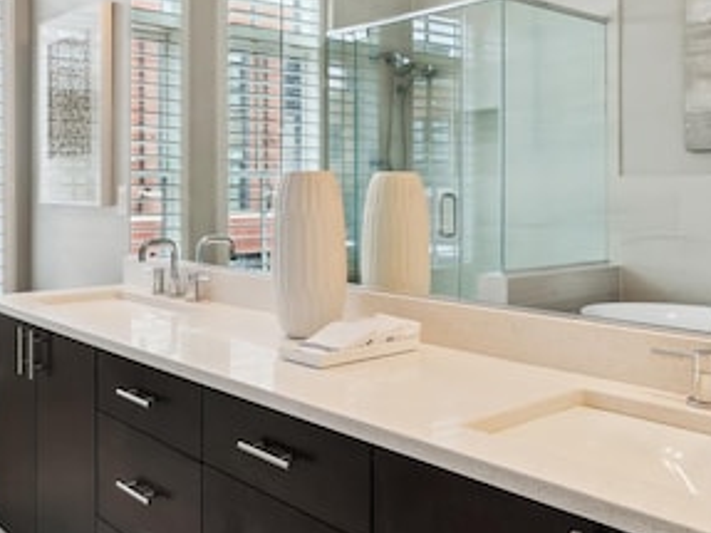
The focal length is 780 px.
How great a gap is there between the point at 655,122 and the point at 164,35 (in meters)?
1.73

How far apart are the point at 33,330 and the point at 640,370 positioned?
162cm

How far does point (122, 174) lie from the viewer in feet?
9.58

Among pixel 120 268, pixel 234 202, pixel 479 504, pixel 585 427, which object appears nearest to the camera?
pixel 479 504

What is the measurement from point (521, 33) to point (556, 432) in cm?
85

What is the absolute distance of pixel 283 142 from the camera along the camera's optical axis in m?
2.26

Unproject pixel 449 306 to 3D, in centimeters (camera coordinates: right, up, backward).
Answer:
(21, -9, -194)

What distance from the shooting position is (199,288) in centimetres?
258

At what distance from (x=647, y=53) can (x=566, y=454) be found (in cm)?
79

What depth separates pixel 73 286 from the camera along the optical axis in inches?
127

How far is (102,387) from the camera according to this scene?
6.43 feet

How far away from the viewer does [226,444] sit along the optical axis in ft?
5.25

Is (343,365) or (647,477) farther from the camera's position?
(343,365)

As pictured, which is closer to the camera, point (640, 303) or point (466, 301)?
point (640, 303)

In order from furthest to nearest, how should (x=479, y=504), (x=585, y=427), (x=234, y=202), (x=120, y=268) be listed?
(x=120, y=268) → (x=234, y=202) → (x=585, y=427) → (x=479, y=504)

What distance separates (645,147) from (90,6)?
7.46 ft

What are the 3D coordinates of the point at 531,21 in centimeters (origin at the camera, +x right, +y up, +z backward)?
(37, 53, -174)

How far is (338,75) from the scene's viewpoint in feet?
6.90

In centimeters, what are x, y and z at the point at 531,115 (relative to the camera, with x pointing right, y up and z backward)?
(37, 33, -176)

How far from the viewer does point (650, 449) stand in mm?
1380

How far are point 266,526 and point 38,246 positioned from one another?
243cm

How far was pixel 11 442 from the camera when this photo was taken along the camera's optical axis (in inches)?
94.4
